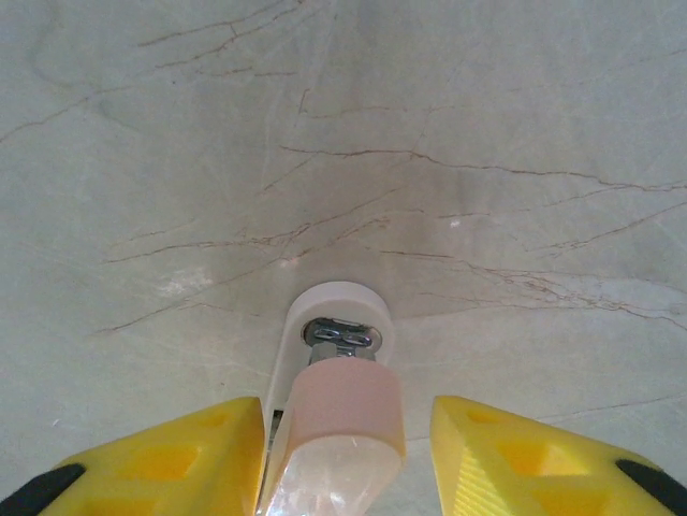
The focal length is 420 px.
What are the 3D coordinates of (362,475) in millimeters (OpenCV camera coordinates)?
(5, 41, 80)

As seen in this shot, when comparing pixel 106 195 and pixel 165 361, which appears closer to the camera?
pixel 106 195

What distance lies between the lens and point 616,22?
0.080 metres

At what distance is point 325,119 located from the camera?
8.6 cm

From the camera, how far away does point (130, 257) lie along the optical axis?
0.324 feet

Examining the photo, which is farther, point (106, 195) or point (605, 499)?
point (106, 195)

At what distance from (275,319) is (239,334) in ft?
0.035

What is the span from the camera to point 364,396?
0.260 feet

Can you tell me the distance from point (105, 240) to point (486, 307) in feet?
0.312

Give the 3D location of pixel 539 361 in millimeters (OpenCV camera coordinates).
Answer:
(58, 29, 121)

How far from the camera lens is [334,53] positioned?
0.080 meters

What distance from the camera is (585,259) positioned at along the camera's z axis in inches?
4.13

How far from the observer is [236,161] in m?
0.089

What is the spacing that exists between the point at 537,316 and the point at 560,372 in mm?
24

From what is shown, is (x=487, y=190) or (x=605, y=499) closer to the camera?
(x=605, y=499)

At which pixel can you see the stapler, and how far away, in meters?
(344,414), 0.076 meters

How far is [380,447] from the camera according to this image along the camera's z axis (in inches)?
2.97
